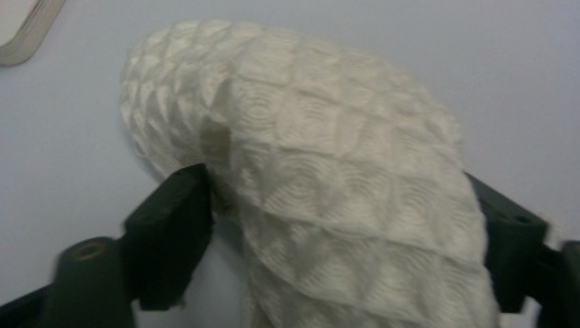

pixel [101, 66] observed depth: 13.5 cm.
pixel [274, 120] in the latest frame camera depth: 6.1 cm.
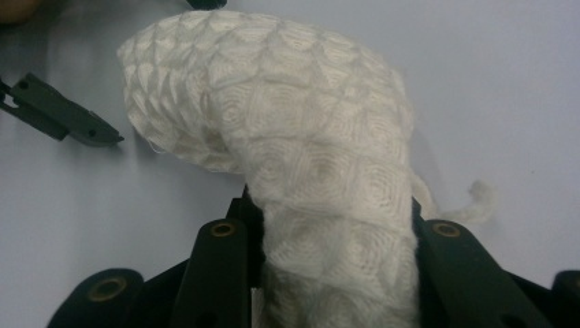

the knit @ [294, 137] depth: 6.9 cm.
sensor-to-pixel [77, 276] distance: 12.0 cm.
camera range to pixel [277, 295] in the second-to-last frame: 6.2 cm.
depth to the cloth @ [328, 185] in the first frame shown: 5.5 cm.
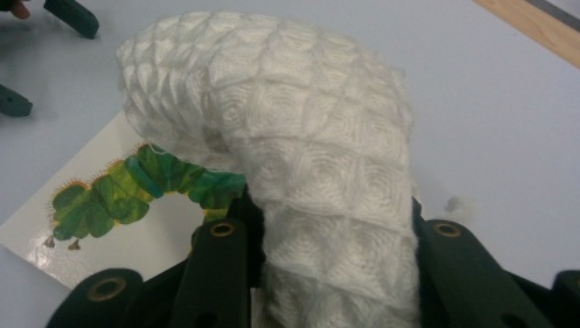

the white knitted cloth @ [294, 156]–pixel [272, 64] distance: 2.4 cm.
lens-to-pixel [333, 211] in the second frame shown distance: 6.4 cm.
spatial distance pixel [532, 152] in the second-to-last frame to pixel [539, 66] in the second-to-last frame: 5.7 cm.
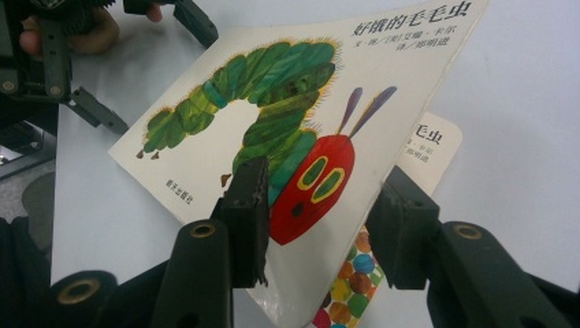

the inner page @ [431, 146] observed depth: 16.6 cm.
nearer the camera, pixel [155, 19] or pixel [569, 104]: Pixel [569, 104].
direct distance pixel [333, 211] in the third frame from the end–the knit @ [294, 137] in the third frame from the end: 1.9 cm.
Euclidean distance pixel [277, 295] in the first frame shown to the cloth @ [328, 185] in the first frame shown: 2.7 cm.
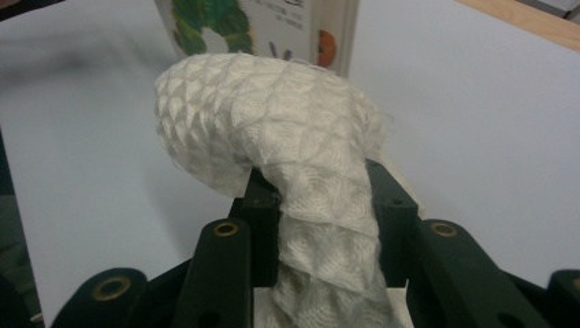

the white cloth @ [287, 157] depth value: 8.3 cm.
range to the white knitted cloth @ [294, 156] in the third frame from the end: 6.7 cm.
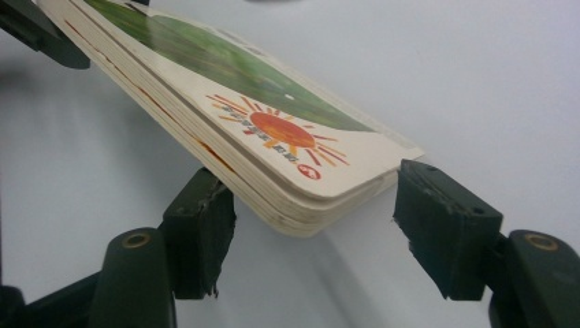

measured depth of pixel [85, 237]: 16.4 cm.
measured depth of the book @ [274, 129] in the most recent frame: 10.1 cm.
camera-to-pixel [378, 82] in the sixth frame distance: 21.8 cm.
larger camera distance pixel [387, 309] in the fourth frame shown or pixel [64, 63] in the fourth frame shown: Pixel [64, 63] in the fourth frame shown.
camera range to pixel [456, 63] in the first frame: 14.0 cm.
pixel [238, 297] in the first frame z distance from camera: 9.8 cm.
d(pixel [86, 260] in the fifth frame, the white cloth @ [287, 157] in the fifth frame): 19.7 cm.
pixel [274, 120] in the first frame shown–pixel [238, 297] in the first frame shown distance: 6.7 cm.
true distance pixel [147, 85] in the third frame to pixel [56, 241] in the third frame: 13.0 cm.
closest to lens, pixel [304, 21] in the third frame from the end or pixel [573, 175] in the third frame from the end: Pixel [573, 175] in the third frame from the end.
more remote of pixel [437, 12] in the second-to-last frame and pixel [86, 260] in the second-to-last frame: Pixel [437, 12] in the second-to-last frame.
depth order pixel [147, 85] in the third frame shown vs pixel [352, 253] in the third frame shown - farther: Pixel [147, 85] in the third frame shown.
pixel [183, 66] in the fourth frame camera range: 24.0 cm.
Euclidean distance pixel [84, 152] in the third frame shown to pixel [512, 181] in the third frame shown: 29.1 cm.
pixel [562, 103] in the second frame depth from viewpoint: 15.3 cm.
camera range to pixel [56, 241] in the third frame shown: 16.0 cm.
